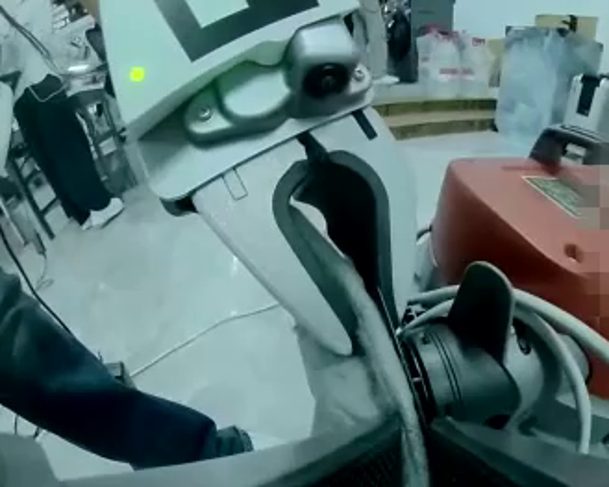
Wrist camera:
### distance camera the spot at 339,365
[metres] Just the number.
0.126

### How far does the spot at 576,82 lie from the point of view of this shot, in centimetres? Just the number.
99.1

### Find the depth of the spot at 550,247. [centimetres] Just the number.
9.2

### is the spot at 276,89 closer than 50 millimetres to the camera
No

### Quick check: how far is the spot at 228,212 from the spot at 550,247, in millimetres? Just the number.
140

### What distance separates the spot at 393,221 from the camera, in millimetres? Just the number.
132

